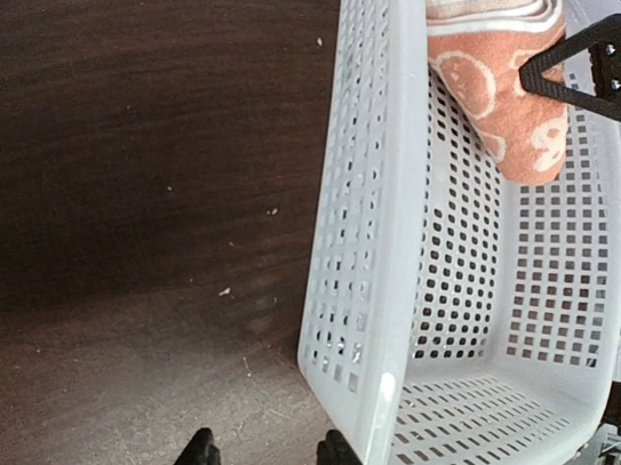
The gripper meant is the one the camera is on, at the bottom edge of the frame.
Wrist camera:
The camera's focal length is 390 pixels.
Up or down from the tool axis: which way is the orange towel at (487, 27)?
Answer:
It's up in the gripper's frame.
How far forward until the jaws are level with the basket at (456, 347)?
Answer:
That'd be 5.4 inches.
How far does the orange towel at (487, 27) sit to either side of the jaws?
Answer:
4.9 inches to the right, more or less.
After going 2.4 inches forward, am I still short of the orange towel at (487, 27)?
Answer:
Yes
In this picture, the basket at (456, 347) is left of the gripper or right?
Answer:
I'm going with right.
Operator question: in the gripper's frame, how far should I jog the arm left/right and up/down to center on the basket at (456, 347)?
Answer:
Shift 5.4 inches to the right and 3.2 inches down.
